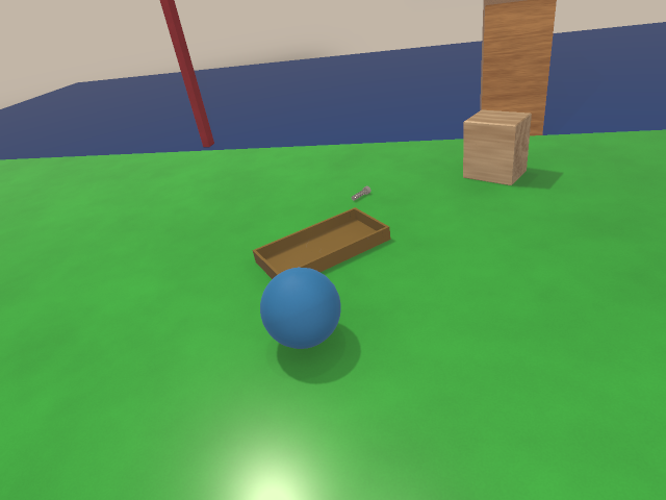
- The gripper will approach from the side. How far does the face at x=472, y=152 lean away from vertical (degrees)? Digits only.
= 0
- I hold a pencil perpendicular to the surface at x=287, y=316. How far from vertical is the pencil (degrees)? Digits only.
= 62
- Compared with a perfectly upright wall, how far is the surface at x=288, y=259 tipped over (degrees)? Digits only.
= 90
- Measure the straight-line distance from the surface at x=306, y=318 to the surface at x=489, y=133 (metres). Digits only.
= 0.22
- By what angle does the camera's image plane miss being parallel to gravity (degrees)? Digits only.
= 31
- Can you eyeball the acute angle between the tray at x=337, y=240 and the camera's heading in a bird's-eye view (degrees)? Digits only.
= 63
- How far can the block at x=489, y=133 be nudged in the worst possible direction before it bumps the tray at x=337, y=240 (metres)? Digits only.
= 0.10
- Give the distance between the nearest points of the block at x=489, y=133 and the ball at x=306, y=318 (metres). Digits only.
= 0.19
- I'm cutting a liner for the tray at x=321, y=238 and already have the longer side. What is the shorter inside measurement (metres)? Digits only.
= 0.04
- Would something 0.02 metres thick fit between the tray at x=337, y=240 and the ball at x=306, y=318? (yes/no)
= yes
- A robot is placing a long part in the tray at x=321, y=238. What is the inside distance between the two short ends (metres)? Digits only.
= 0.08
